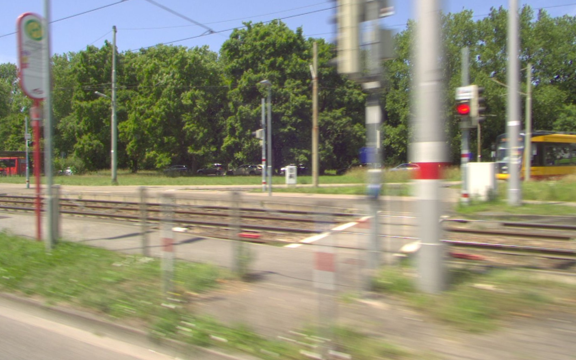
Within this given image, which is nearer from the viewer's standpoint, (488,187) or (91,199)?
(488,187)

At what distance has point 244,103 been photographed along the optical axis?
139ft

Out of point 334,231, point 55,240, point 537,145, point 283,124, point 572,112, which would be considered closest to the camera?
point 55,240

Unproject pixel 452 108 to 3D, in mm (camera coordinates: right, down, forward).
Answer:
(21973, -9257, 53470)

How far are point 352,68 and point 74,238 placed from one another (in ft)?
16.6

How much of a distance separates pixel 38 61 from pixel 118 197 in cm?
1135

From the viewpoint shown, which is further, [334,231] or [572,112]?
[572,112]

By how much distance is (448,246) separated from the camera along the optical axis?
7.27m

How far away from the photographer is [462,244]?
7.31 metres

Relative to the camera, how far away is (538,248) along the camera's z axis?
757 cm

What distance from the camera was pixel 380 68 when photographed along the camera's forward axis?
4998mm

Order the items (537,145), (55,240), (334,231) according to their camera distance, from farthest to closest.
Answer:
1. (537,145)
2. (334,231)
3. (55,240)

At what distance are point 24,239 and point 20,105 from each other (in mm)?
84599

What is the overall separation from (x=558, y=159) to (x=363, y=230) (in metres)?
29.2

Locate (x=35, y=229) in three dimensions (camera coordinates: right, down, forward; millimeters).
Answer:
(-5083, 961, 7986)

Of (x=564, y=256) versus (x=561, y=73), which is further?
(x=561, y=73)

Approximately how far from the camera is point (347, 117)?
38.3m

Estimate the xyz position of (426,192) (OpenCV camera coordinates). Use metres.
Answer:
(1.40, 0.12, 4.07)

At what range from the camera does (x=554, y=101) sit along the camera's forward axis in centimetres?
5645

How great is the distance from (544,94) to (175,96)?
50.4 meters

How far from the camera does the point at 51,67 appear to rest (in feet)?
18.6

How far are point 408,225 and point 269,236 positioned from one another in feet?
10.7

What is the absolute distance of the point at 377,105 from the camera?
496 centimetres
